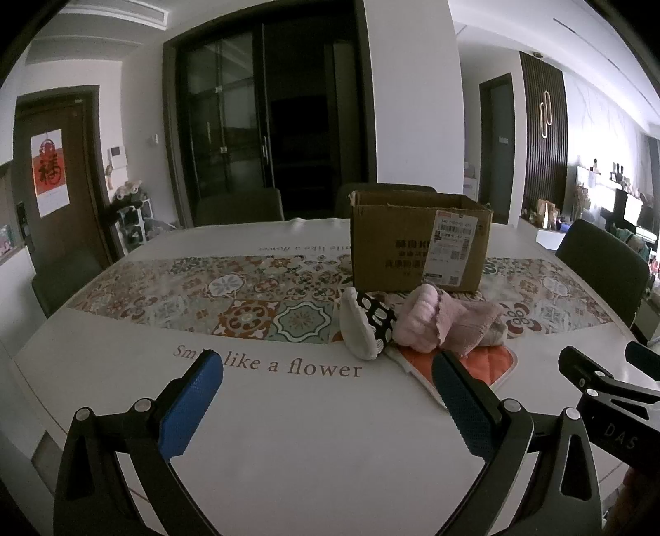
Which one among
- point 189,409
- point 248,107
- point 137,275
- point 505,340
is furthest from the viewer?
point 248,107

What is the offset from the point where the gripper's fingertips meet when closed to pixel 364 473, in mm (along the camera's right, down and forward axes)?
(34, 141, 50)

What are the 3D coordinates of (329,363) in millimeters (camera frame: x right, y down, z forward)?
(3, 104, 307)

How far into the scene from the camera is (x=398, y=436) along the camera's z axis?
0.694 feet

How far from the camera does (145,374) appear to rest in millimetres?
283

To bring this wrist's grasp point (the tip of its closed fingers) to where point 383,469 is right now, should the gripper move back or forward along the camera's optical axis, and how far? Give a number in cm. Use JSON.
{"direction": "forward", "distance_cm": 5.1}

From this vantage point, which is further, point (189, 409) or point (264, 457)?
point (264, 457)

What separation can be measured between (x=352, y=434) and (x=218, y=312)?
1.010 ft

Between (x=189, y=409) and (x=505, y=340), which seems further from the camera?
(x=505, y=340)

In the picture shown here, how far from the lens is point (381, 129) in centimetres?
134.8

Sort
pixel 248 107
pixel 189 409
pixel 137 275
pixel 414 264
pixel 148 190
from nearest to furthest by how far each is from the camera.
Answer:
pixel 189 409 → pixel 414 264 → pixel 137 275 → pixel 248 107 → pixel 148 190

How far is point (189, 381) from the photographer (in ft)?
0.256

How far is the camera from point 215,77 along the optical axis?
4.295 ft

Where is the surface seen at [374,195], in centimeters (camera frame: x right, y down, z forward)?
(9.5, -17.3, 48.8)

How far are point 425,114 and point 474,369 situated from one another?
158.5cm

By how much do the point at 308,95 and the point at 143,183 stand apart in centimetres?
155.2

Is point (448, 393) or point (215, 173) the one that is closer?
point (448, 393)

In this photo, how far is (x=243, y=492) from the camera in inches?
6.41

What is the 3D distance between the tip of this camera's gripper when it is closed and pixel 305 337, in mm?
228

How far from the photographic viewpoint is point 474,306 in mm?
315

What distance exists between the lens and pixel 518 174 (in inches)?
80.22

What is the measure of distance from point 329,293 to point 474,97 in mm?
4002

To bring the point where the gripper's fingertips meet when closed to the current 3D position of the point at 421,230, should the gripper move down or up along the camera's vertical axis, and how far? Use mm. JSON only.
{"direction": "up", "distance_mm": 113}

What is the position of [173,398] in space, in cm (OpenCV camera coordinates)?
(-5.2, 4.0, 6.8)

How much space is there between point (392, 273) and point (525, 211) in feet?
8.855

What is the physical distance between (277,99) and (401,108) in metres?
0.847

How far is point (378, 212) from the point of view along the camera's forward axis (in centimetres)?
36.5
